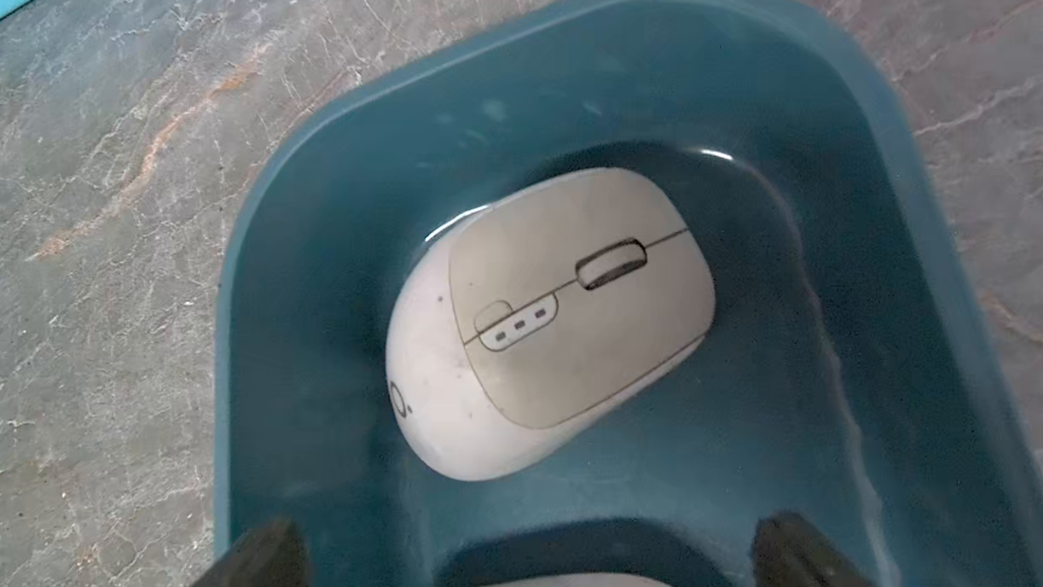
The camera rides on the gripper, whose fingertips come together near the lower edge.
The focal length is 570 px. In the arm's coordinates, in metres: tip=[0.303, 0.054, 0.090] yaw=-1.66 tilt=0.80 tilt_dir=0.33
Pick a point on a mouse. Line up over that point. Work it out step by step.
Mouse: pixel (553, 306)
Spot straight below the gripper: (633, 496)
Gap right in the image ≈ -0.010 m
Gap up in the image ≈ 0.046 m
Image right, in the arm's axes = (cos(yaw), sin(yaw)) = (cos(-1.66), sin(-1.66)) = (-0.089, -0.996)
Image up, in the arm's axes = (-sin(yaw), cos(yaw)) = (0.996, -0.089)
Move = gap right · image right + gap up · image up = -0.010 · (-0.089, -0.996) + 0.046 · (0.996, -0.089) = (0.047, 0.006) m
Target = tip + move = (0.303, 0.054) + (0.047, 0.006) = (0.350, 0.060) m
Distance to move = √(0.047² + 0.006²) = 0.047 m
Lined up before the move (within 0.02 m)? 0.047 ≥ 0.02, so no
